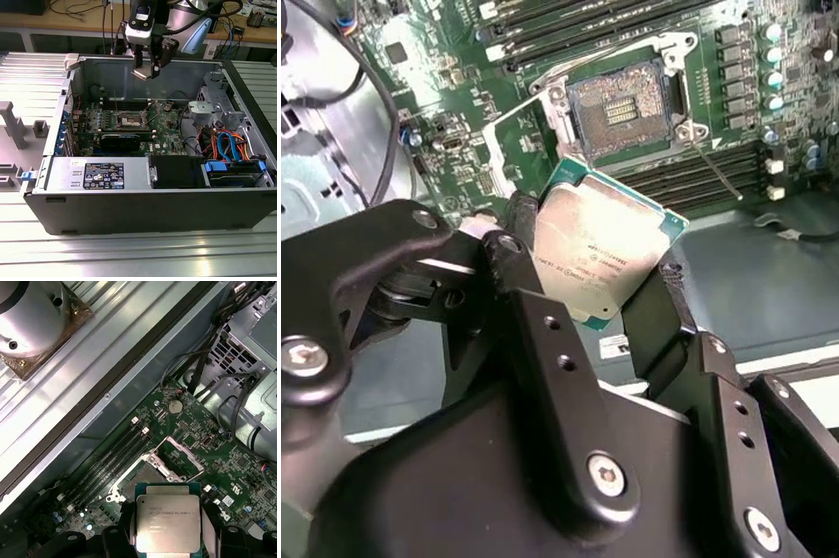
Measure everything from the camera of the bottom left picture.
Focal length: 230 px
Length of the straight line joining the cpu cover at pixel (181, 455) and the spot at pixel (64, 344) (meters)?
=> 0.261 m
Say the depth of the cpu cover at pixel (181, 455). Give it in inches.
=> 12.7 in
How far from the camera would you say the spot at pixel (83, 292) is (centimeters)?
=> 38.6 cm
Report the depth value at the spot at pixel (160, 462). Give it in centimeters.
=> 31.4 cm
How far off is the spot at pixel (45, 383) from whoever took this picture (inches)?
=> 15.1 in
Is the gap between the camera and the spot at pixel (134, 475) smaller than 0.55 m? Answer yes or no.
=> Yes
